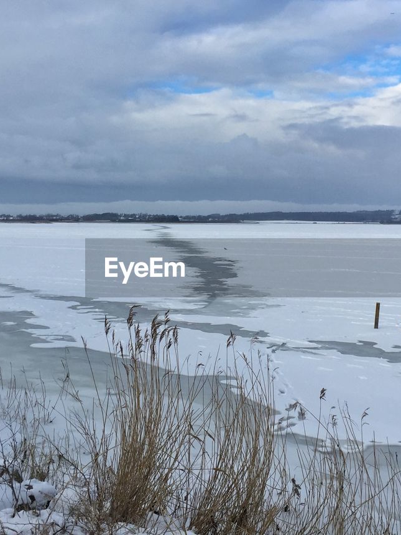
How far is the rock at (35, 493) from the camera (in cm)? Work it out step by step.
Endpoints: (14, 493), (56, 493)
Real span ≈ 26.2 cm
Apparent span = 56 - 14 = 42 px
Focal length ≈ 570 px
Distance from the camera = focal length · real span / apparent span = 570 · 26.2 / 42 = 355.6 cm
